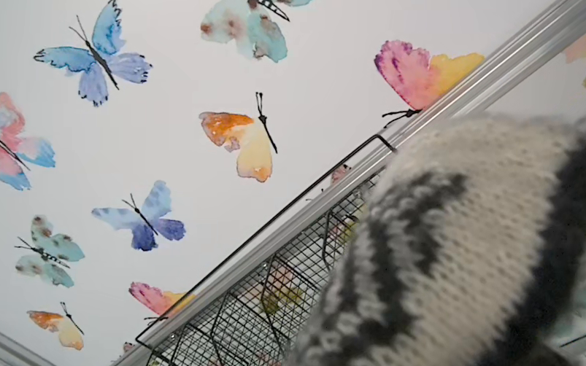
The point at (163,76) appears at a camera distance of 58.0 cm.
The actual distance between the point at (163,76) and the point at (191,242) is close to 25.3 cm.
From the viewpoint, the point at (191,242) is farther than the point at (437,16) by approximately 25.9 cm.
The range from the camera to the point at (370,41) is 50.6 cm.
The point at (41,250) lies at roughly 80.0 cm from the camera.
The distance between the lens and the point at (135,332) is 88.1 cm.
